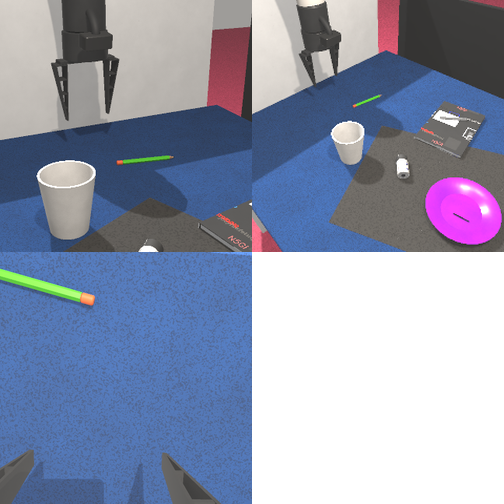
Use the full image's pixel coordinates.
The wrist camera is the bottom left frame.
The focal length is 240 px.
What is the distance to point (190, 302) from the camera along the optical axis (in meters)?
0.192

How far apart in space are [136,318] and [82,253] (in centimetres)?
6.6

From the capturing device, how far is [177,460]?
0.206 metres

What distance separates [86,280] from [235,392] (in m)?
0.152

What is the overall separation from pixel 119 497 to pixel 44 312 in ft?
0.556

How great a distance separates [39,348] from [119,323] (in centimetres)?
6.9

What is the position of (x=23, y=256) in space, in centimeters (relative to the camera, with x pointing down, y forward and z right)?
(-9.5, 18.1, -8.1)

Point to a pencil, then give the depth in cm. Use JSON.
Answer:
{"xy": [31, 283], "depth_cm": 17.7}

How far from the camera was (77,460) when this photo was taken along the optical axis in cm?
20.1

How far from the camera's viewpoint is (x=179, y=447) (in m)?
0.205

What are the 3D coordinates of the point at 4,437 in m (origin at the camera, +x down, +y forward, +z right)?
(0.051, 0.196, -0.103)

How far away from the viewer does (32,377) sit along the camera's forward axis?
0.629 ft

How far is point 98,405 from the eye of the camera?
0.197 metres

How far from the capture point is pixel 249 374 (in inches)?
7.89

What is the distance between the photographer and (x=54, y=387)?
19.4cm
